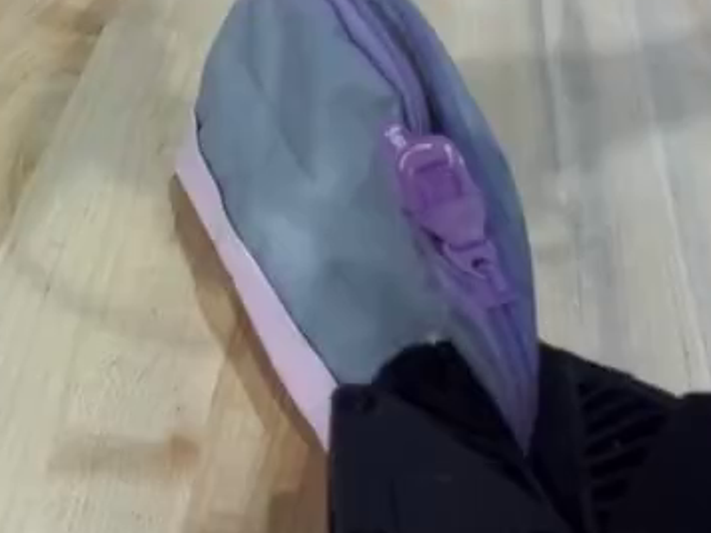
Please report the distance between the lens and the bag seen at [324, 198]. Looks like 9.0 inches.
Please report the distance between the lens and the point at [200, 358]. Looks like 10.1 inches.
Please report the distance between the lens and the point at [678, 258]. Looks like 13.1 inches.
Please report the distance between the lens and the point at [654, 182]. Looks like 14.2 inches.
